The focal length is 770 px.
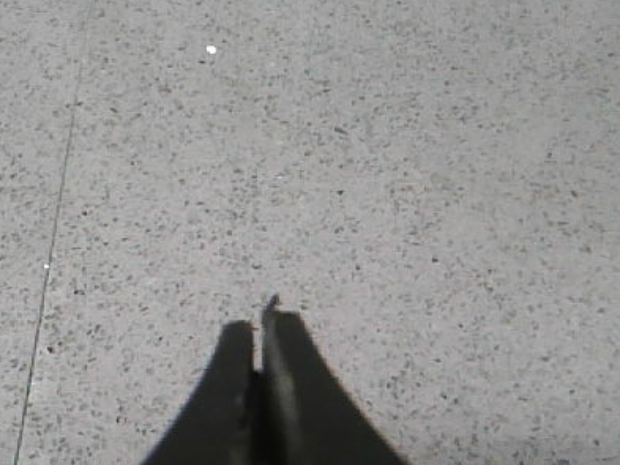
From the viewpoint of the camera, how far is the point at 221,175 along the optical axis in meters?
0.335

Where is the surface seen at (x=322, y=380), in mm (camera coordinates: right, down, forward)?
(1, 17, 95)

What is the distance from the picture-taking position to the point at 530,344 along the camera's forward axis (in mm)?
297

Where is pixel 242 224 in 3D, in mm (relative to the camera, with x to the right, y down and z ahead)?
(-28, -3, 322)

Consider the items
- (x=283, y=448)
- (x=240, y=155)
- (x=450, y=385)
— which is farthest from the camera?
(x=240, y=155)

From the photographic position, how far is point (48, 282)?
0.306 metres

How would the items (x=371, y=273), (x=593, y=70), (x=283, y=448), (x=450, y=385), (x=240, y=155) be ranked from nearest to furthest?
1. (x=283, y=448)
2. (x=450, y=385)
3. (x=371, y=273)
4. (x=240, y=155)
5. (x=593, y=70)

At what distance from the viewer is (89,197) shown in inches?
12.91

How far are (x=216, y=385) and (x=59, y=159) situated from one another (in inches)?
10.62

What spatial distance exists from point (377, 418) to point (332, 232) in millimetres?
77

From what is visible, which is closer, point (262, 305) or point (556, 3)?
point (262, 305)

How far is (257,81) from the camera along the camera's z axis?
1.197 feet

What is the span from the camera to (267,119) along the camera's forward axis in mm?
352

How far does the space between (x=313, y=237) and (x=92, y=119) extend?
12.0 cm

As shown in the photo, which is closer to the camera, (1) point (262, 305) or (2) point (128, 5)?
(1) point (262, 305)

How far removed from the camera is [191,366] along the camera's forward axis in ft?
0.950

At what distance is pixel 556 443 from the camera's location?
27.9cm

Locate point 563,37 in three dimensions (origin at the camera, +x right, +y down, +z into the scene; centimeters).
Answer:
(12.2, -9.5, 38.2)

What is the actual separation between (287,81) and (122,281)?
126mm

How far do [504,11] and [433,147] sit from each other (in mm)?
97

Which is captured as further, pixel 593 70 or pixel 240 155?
pixel 593 70

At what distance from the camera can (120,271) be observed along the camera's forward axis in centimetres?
31.0

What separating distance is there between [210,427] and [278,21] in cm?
32.8
